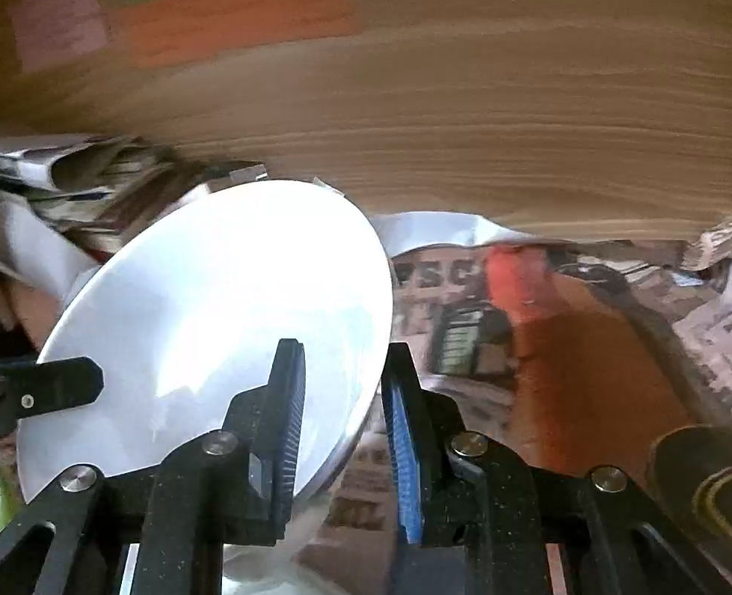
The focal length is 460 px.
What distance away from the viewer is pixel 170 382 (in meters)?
0.177

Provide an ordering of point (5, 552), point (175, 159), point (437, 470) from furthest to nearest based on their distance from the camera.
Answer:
point (175, 159) → point (437, 470) → point (5, 552)

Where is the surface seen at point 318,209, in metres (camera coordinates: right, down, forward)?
(-0.016, -0.029, 0.151)

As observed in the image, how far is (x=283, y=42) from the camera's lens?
1.021 feet

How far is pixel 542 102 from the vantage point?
0.300 meters

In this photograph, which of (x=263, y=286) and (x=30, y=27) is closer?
(x=263, y=286)

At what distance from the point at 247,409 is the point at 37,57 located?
19.57 inches

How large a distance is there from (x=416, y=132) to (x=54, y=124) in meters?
0.398

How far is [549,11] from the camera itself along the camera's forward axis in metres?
0.254

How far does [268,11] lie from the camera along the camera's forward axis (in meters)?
0.296

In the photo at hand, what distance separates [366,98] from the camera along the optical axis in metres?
0.330

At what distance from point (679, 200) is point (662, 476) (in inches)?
8.99

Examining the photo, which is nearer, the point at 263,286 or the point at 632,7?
the point at 263,286

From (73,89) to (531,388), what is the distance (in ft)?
1.632

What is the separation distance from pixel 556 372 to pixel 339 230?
0.206 m

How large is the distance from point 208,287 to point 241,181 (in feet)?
0.721

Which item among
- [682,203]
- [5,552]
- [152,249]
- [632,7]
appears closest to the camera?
[5,552]

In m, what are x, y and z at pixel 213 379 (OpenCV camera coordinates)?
(-0.059, 0.033, 0.172)

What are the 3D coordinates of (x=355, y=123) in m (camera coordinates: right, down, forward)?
(-0.007, -0.137, 0.345)

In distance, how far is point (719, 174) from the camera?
28.8cm

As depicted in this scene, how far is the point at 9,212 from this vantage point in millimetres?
302

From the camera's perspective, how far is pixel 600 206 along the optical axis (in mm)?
340

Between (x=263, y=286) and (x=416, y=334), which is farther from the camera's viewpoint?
(x=416, y=334)
